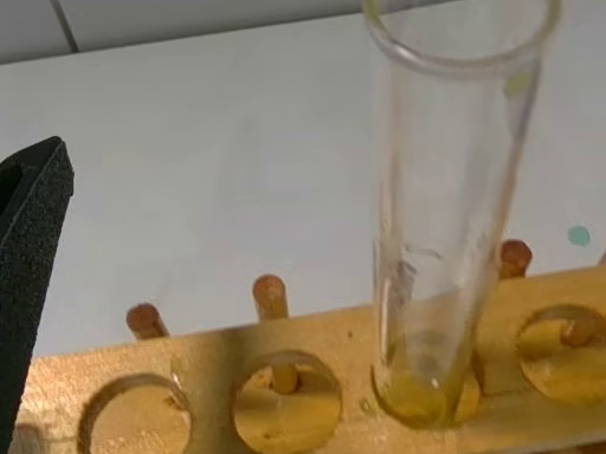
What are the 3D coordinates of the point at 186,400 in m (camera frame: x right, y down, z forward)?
(-0.024, 0.035, 0.157)

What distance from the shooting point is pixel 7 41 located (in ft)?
1.087

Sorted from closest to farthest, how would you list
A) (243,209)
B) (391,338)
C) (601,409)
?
(391,338)
(601,409)
(243,209)

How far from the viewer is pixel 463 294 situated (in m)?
0.110

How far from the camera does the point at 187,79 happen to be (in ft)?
1.072

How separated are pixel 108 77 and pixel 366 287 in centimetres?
15.2

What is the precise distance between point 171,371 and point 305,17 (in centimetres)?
22.5

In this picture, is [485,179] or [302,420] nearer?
[485,179]

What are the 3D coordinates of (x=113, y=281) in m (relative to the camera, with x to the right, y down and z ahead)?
(-0.068, 0.019, 0.275)

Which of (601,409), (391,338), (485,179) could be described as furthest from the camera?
(601,409)

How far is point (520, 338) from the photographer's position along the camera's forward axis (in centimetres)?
16.3

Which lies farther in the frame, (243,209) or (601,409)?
(243,209)

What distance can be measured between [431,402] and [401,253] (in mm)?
51

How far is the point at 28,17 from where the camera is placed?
0.321 meters

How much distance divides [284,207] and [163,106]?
0.242 ft

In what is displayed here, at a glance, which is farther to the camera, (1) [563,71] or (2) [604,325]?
(1) [563,71]

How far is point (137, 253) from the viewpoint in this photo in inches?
11.07

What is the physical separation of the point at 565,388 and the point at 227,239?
151 millimetres

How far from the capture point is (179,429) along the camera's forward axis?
0.160 m

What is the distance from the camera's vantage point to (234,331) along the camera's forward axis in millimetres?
164

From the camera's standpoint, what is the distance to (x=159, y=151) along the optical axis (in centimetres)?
30.6

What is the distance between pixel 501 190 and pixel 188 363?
0.300ft

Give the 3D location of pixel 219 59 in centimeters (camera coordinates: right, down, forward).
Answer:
(-3.6, -7.4, 33.2)
